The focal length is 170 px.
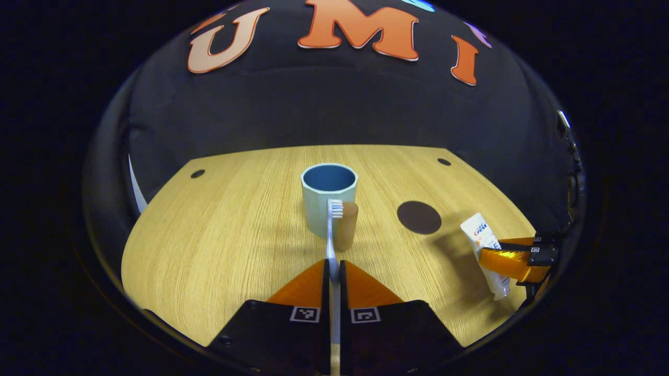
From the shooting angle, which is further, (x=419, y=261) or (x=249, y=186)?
(x=249, y=186)

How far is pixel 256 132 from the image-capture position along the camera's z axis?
0.488 meters

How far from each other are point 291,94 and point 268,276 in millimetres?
521

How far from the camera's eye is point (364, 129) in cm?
53.8

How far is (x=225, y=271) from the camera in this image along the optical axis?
214mm

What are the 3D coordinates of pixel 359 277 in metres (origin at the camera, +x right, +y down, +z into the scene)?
(0.019, 0.071, 0.107)

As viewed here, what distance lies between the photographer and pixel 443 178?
47.5 cm

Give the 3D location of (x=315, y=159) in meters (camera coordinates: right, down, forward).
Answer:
(-0.054, -0.120, 0.523)

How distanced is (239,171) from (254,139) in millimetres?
139

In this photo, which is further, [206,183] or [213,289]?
[206,183]

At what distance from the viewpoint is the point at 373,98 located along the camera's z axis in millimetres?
461

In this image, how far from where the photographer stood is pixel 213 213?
12.69 inches

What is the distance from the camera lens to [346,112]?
482mm

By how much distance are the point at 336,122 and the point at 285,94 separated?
198mm

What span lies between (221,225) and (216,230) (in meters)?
0.019

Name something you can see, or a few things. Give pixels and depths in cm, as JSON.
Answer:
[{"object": "wooden handle", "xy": [346, 225], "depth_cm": 22.2}, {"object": "cup", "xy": [318, 208], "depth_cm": 24.5}]

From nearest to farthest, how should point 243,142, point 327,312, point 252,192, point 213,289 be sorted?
point 327,312
point 213,289
point 252,192
point 243,142

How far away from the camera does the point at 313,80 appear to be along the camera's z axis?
0.386 metres
